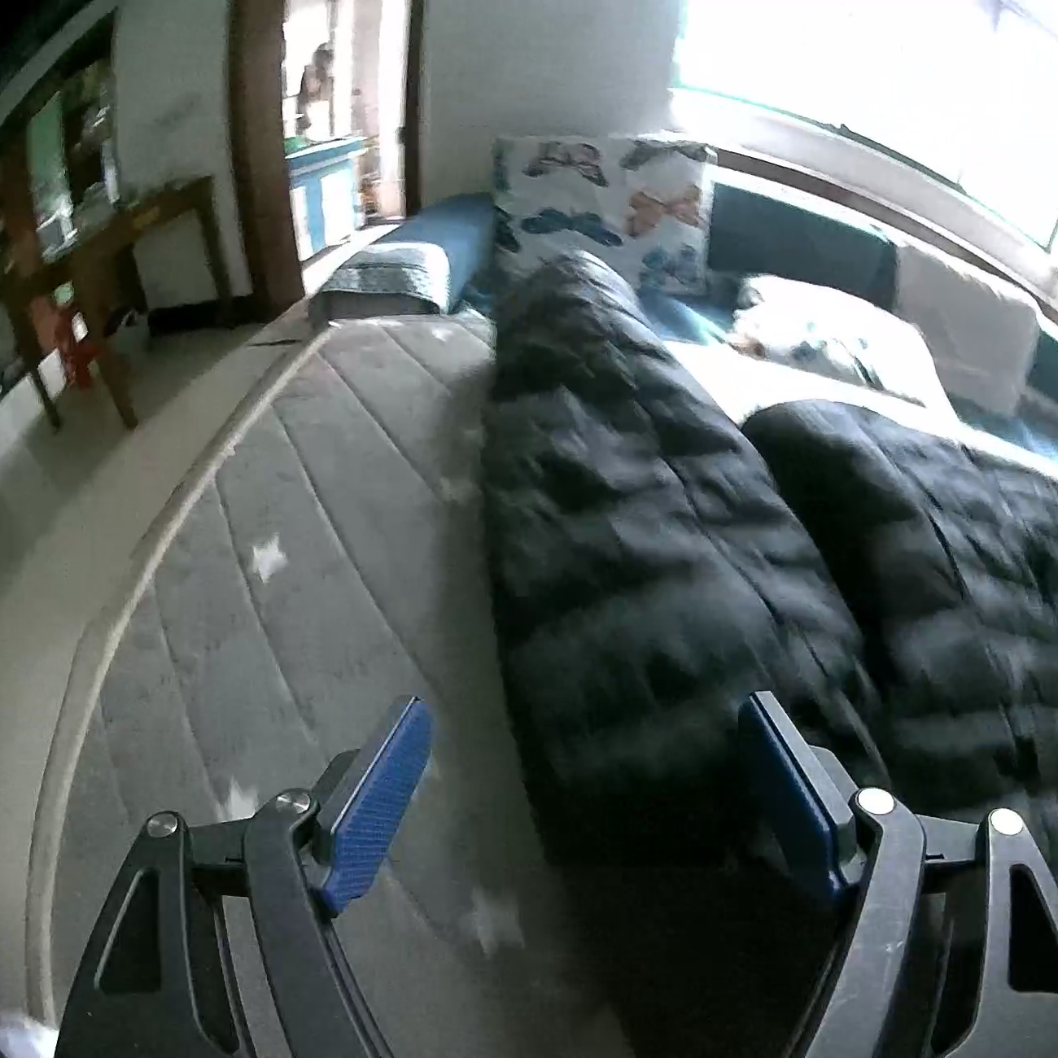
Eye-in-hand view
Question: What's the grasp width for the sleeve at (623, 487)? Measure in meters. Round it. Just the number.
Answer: 0.12

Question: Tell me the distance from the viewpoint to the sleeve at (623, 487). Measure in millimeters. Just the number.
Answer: 184

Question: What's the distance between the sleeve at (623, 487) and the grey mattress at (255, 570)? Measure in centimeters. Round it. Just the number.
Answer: 18

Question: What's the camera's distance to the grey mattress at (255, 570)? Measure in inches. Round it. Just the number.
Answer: 8

